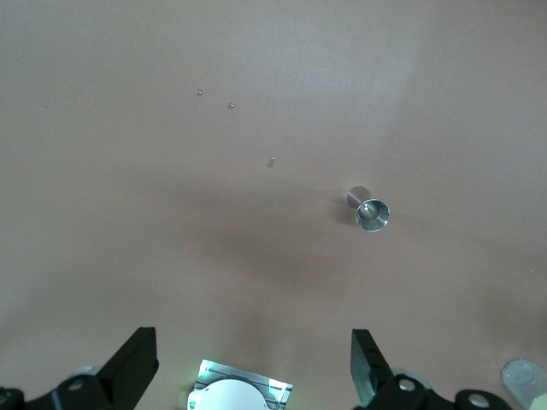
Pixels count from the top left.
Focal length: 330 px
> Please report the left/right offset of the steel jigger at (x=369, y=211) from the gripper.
Around 150 millimetres right.
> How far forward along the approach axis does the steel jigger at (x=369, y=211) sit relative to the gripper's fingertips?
337 millimetres or so.
